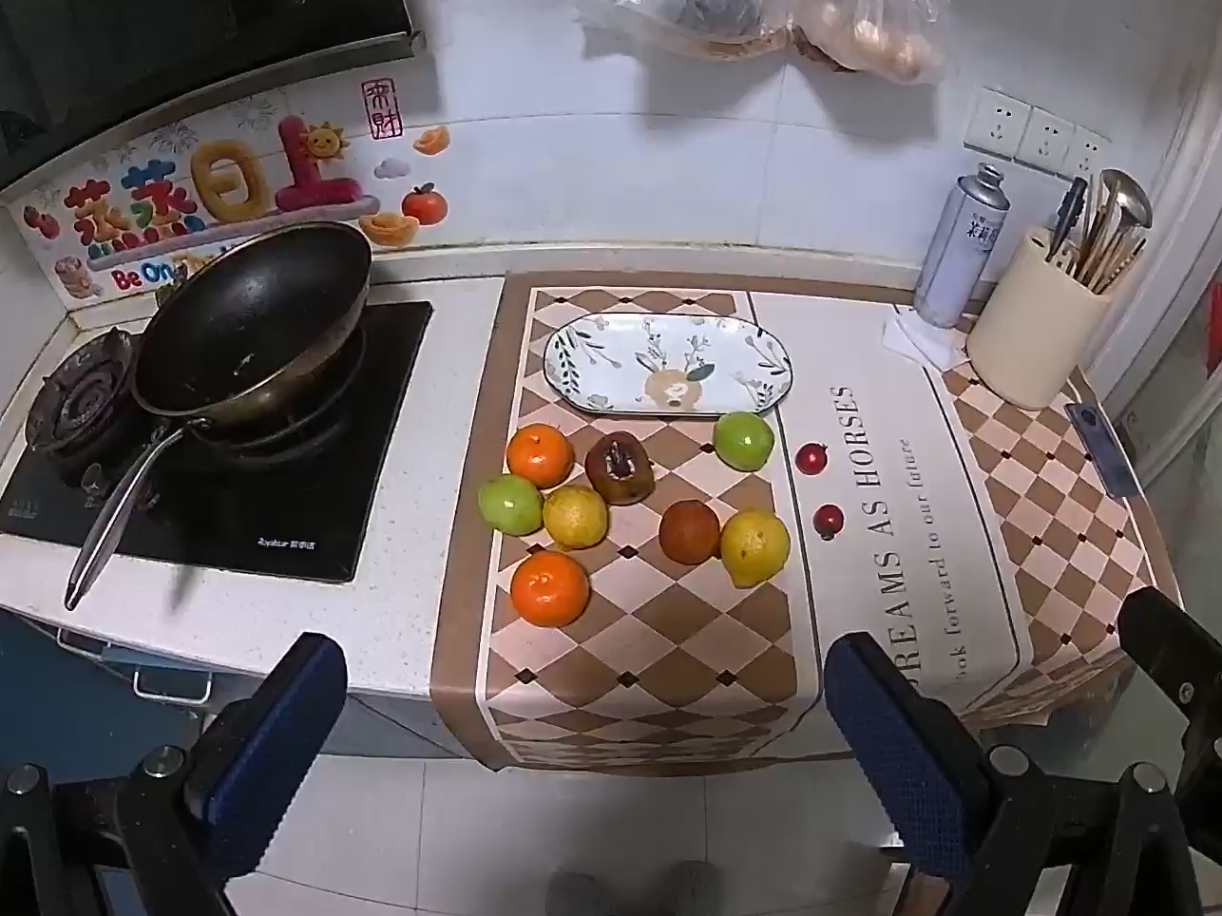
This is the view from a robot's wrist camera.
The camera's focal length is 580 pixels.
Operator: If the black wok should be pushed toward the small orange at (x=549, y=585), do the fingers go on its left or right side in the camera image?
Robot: left
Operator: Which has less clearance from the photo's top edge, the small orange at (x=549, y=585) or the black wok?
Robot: the black wok
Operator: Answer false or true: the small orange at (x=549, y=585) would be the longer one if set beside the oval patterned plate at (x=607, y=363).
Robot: false
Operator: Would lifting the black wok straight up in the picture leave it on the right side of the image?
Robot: no
